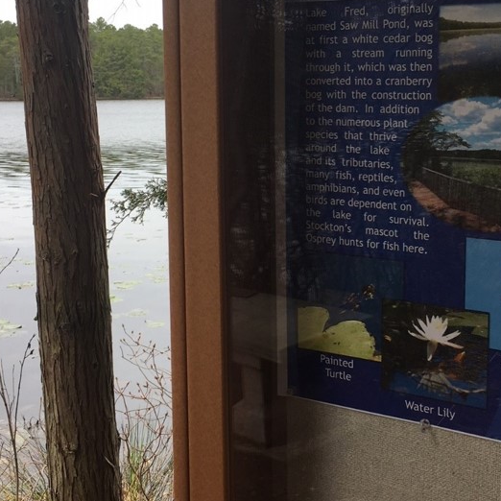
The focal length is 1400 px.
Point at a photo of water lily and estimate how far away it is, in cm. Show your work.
Pixel: (436, 352)
Endpoints: (381, 322), (488, 381)
Span in the image = sqrt((488 - 381)^2 + (381 - 322)^2) = 122 px
True span: about 10.9 cm
Depth = focal length * true span / span in the image = 1400 * 10.9 / 122 = 125.1 cm
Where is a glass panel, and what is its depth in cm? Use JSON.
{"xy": [388, 215], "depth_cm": 127.1}
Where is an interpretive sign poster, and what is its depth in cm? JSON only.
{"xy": [417, 168], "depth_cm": 124.6}
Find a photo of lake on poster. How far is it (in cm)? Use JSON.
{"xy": [492, 50], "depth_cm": 118.1}
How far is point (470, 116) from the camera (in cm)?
120.4
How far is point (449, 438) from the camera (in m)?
1.265
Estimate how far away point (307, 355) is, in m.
1.344
